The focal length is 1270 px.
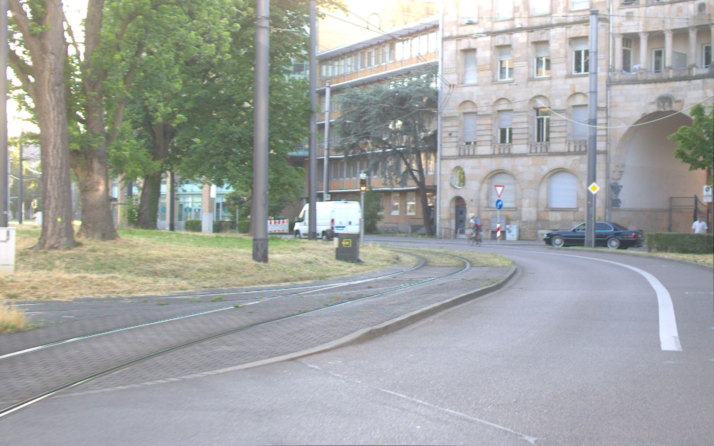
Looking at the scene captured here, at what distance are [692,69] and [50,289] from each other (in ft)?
196

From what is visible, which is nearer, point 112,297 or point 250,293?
point 112,297

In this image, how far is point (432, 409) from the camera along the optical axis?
34.8ft

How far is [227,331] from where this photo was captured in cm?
1719

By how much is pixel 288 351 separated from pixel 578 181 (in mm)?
66849

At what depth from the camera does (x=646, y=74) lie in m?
77.0

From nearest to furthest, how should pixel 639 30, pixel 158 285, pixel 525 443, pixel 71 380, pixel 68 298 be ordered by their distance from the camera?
pixel 525 443 < pixel 71 380 < pixel 68 298 < pixel 158 285 < pixel 639 30

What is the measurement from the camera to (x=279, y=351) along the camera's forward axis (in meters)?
14.6

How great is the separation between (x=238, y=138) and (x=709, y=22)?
100 feet

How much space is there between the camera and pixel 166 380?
1199 centimetres

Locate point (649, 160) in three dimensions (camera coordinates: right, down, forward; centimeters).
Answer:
(1828, -359, 7904)

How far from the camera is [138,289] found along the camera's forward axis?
2400 centimetres

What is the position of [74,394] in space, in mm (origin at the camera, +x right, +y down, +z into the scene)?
(-2468, 1539, 11211)

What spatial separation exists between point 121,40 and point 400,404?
25675mm

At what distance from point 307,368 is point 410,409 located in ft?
8.99

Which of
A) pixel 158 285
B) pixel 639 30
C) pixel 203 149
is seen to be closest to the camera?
pixel 158 285

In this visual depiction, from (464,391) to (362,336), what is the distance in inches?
163

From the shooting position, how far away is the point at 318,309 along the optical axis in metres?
21.6

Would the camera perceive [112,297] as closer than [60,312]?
No

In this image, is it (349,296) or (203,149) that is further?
(203,149)

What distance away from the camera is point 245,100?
2331 inches

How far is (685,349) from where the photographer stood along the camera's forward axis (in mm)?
16531

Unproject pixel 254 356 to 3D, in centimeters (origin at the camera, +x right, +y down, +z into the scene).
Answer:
(-111, 152, 1416)
